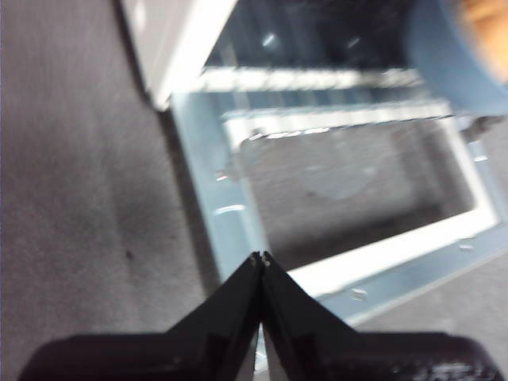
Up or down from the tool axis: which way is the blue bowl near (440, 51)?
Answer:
up
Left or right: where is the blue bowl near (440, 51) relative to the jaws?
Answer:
right
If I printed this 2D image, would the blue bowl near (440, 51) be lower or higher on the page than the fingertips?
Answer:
higher
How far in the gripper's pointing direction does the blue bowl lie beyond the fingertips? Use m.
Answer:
0.142
